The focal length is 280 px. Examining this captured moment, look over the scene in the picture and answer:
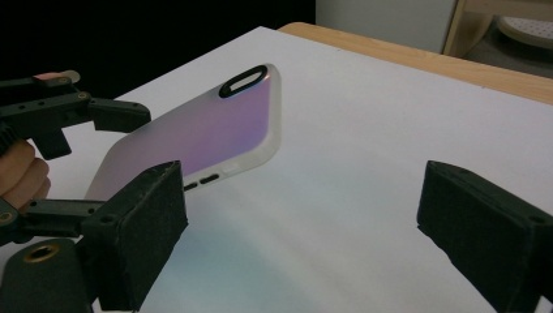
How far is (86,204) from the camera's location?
0.146m

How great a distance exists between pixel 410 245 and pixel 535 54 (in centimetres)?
180.2

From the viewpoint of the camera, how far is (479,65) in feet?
1.336

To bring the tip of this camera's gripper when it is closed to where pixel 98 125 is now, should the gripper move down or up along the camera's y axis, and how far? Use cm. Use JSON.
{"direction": "up", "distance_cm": 2.8}

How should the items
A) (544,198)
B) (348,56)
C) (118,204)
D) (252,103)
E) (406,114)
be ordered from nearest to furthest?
(118,204), (252,103), (544,198), (406,114), (348,56)

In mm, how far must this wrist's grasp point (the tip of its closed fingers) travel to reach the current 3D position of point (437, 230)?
51

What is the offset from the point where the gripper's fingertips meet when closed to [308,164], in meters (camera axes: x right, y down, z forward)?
(0.024, 0.003, 0.177)

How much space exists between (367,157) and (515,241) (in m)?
0.227

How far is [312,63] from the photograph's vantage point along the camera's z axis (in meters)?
0.436

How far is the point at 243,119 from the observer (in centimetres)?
13.4

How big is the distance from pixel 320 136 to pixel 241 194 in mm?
111

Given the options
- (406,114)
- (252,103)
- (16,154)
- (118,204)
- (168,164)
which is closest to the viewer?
(118,204)

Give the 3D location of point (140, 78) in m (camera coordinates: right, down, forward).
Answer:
(-0.497, -0.282, 1.035)

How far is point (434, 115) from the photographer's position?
0.315 meters

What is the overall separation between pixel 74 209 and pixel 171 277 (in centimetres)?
10.7

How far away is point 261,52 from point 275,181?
0.291m

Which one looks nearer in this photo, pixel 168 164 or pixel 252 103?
pixel 168 164

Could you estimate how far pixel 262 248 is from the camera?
0.231 m

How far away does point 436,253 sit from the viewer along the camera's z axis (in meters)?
0.209

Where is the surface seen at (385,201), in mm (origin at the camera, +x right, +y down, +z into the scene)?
(95, 40, 246)

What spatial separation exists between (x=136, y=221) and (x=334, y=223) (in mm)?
196

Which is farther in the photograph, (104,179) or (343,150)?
(343,150)

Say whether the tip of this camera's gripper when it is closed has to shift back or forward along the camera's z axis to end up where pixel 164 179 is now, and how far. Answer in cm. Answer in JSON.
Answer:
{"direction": "back", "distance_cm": 3.3}

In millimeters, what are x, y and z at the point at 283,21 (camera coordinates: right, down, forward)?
(42, -713, 1499)

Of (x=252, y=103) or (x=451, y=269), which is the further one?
(x=451, y=269)

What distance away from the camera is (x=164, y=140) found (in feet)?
0.556

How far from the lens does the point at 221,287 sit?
213 millimetres
